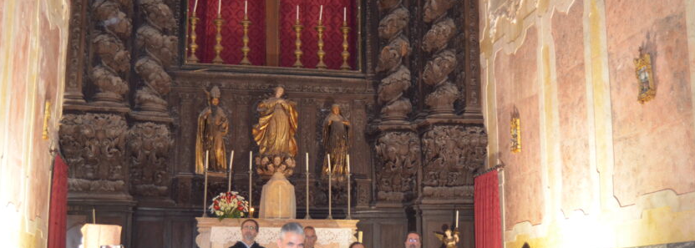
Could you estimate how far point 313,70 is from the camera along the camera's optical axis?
18668mm

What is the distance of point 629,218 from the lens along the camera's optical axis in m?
11.9

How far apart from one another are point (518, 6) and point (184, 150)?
704 cm

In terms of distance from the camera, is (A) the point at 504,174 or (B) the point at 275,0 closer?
(A) the point at 504,174

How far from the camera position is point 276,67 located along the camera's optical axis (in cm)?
1868

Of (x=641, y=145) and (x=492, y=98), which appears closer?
(x=641, y=145)

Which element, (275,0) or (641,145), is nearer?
(641,145)

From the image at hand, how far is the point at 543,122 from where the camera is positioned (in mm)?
14731

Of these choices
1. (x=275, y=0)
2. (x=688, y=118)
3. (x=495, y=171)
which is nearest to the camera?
(x=688, y=118)

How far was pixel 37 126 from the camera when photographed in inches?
530

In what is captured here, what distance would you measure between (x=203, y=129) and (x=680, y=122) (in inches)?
376

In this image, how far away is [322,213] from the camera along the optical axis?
1806cm

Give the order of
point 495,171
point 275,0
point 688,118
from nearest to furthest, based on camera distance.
point 688,118, point 495,171, point 275,0

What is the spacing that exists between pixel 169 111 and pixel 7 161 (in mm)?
6661

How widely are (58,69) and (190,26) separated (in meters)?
3.69

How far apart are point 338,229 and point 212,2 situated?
6128 mm

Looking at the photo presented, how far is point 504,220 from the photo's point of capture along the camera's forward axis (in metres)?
16.1

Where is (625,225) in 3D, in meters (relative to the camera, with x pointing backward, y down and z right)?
(-11.98, 1.36, 3.71)

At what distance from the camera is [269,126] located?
1756cm

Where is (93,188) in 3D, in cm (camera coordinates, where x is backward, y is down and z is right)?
(-1602, 114, -452)

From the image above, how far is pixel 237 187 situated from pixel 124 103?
2.80 m

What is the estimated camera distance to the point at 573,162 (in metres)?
13.6

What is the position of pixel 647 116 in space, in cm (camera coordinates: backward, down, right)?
(-1158, -10, 387)
